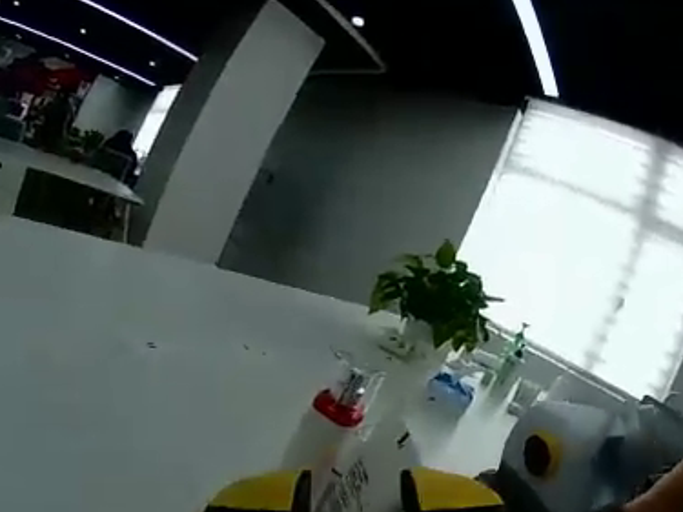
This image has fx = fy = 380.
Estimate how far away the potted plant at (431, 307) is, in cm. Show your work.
Real size ~ 31.9 cm
Opposite edges: (400, 270), (465, 349)
Size in the image = sqrt((465 - 400)**2 + (349 - 270)**2) = 102 px
Depth = focal length * real size / size in the image = 380 * 31.9 / 102 = 118.8 cm
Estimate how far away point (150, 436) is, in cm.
31.6
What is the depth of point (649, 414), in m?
0.152
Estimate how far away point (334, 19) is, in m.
2.555
